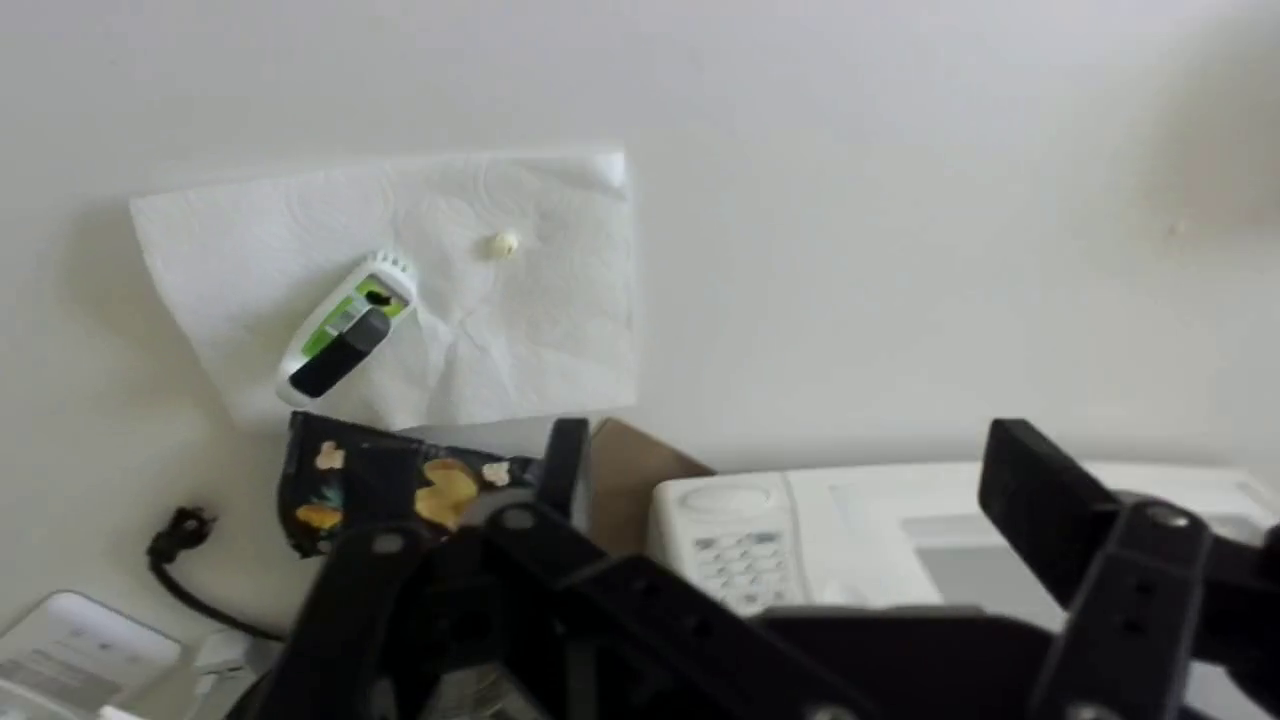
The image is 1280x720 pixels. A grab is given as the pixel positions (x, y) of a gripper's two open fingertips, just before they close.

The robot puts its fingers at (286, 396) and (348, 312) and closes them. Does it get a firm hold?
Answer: No

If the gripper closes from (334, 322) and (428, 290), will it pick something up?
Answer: No

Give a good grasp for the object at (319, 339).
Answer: [[307, 300], [383, 369]]

